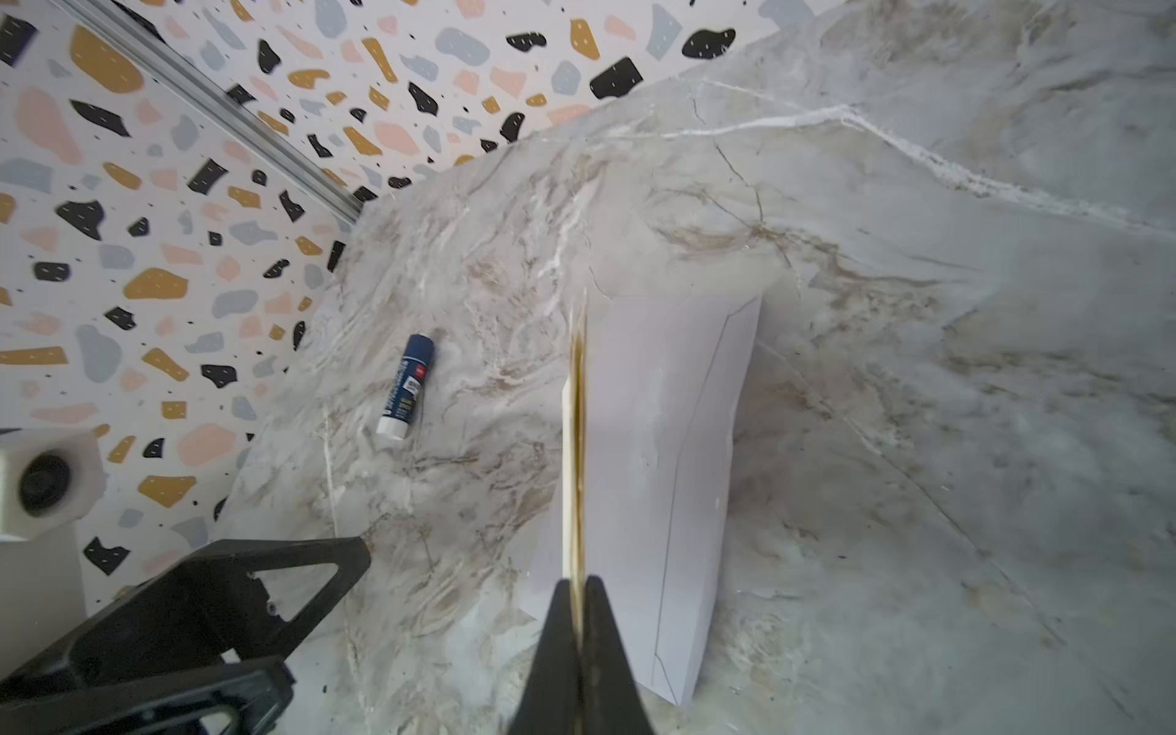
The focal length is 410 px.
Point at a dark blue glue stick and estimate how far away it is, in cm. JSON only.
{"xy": [418, 350], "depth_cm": 41.4}
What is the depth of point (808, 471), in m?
0.214
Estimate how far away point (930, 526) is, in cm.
18.2
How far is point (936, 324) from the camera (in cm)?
21.1
